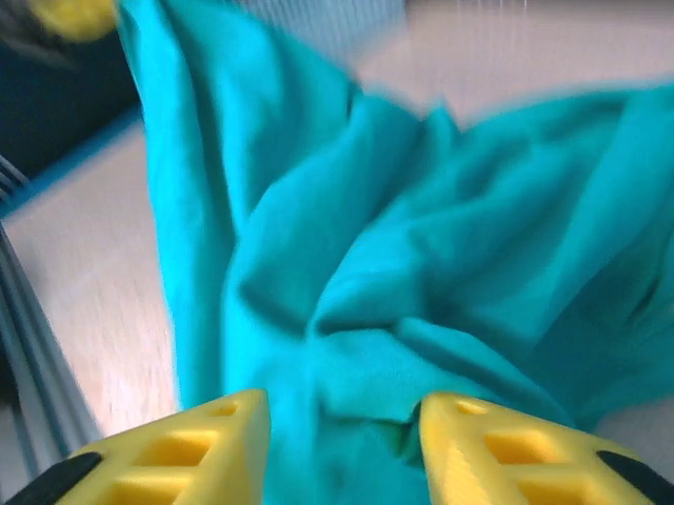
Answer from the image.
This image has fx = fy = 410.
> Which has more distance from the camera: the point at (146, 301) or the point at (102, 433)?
From the camera's viewpoint, the farther of the point at (102, 433) and the point at (146, 301) is the point at (146, 301).
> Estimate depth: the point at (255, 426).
From where the picture was taken, the point at (255, 426) is about 8.1 cm away.
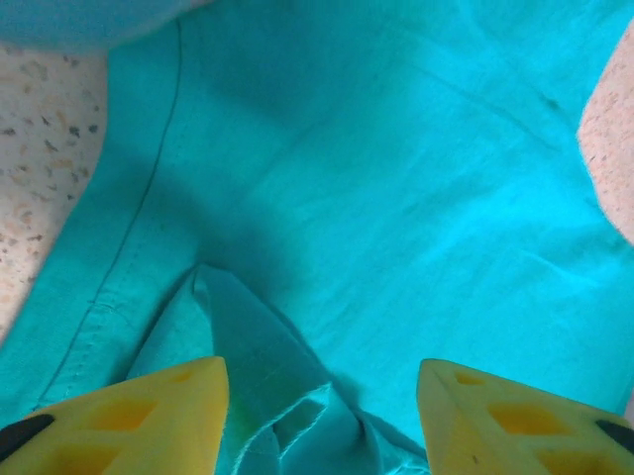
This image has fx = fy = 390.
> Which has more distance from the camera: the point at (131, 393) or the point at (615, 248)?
From the camera's viewpoint, the farther of the point at (615, 248) and the point at (131, 393) is the point at (615, 248).
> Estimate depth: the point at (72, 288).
From where the picture was taken, the point at (72, 288) is about 11.5 cm away.
